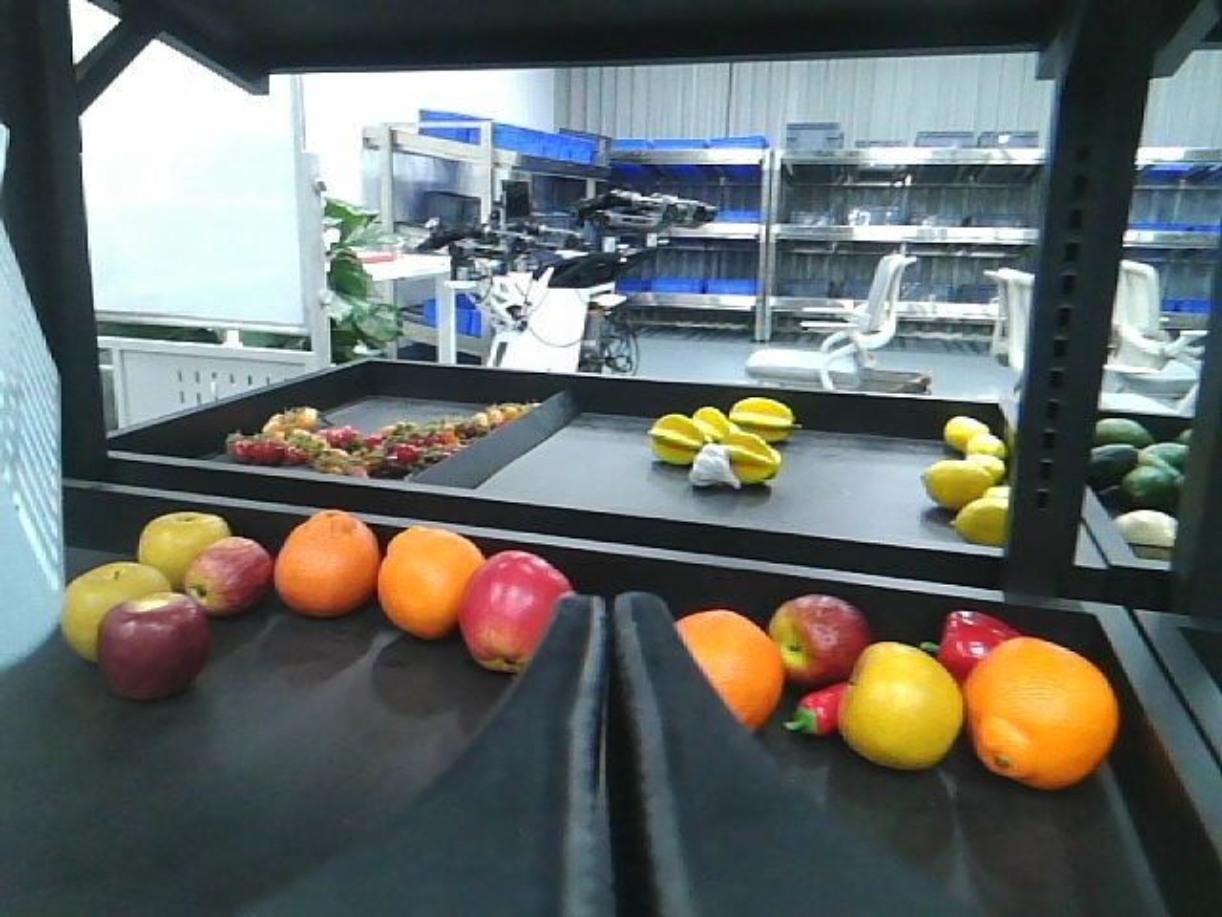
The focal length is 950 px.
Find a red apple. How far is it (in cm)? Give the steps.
Pixel: (512, 608)
Edge pixels: (474, 657), (540, 556)
Span in pixels = sqrt((540 - 474)^2 + (657 - 556)^2) = 121 px
Actual span ≈ 9.3 cm
Distance from the camera = focal length * actual span / span in pixels = 950 * 9.3 / 121 = 73.0 cm
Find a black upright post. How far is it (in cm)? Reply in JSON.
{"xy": [1070, 308], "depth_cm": 72.5}
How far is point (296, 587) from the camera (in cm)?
83.4
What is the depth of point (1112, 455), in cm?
121.6
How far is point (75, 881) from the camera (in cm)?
52.0
